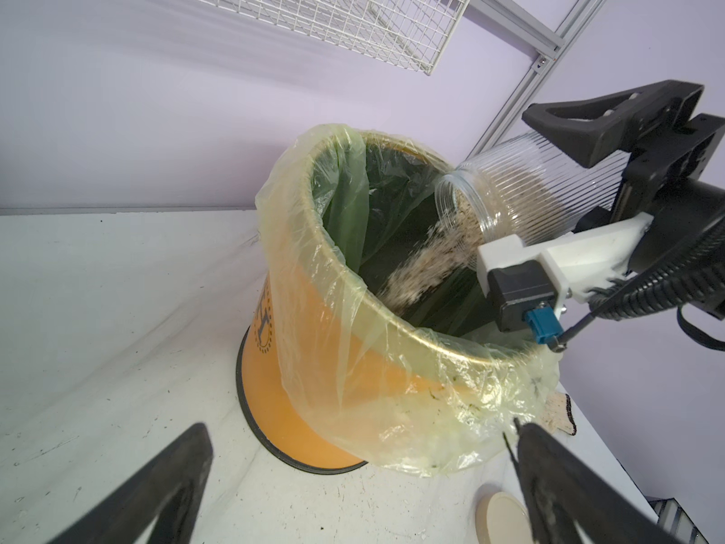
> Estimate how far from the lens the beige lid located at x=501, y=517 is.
Depth: 39 centimetres.
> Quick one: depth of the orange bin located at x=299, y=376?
That's 19 centimetres.
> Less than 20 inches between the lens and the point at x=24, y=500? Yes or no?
Yes.
